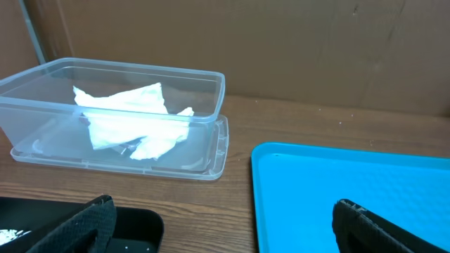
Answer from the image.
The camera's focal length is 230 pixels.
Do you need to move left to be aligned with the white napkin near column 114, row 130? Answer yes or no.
Yes.
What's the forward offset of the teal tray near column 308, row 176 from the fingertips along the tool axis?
21.9 centimeters.
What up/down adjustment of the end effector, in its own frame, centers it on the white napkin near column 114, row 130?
Down: 7.6 centimeters.
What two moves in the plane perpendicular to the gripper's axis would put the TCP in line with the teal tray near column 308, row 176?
Right: 13.0 centimeters; down: 15.5 centimeters.
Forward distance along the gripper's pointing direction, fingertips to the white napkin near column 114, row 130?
22.1 centimeters.
